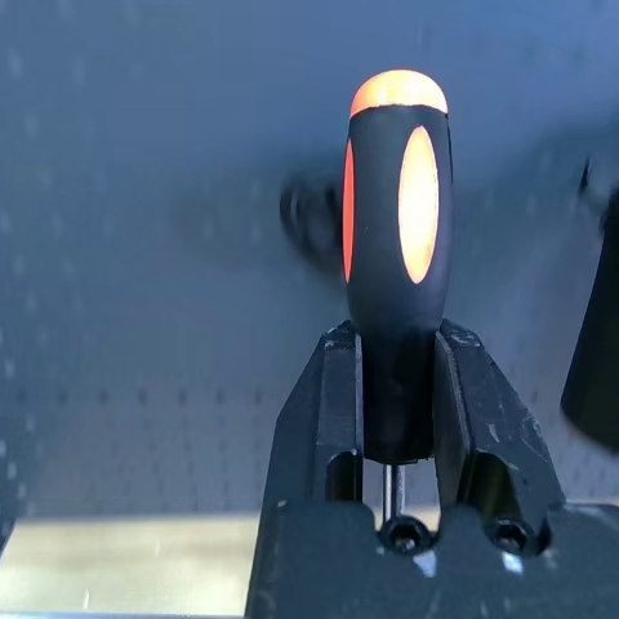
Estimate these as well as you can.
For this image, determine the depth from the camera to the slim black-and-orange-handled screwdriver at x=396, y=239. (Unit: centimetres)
Close to 11.2 centimetres.
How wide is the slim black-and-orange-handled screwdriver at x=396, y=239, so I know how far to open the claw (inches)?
Looks like 1.0 inches.
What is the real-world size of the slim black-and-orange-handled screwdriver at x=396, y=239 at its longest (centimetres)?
I make the slim black-and-orange-handled screwdriver at x=396, y=239 about 9.0 centimetres.
